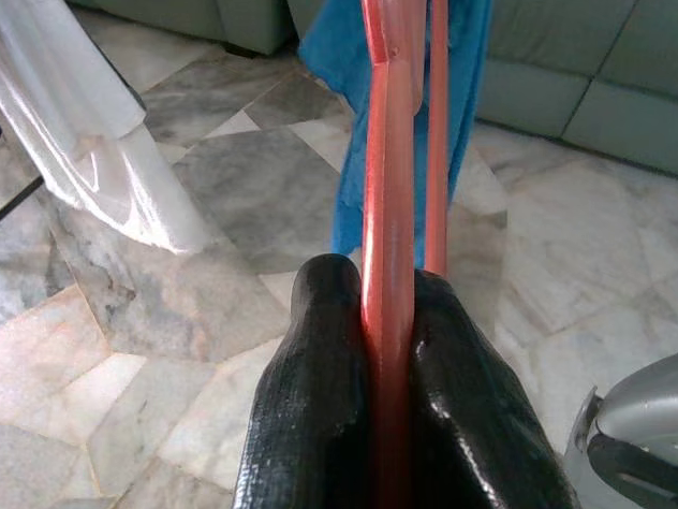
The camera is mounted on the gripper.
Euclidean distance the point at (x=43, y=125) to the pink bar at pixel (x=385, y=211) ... 74 cm
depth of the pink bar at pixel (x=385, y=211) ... 8 cm
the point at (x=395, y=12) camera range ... 10 cm
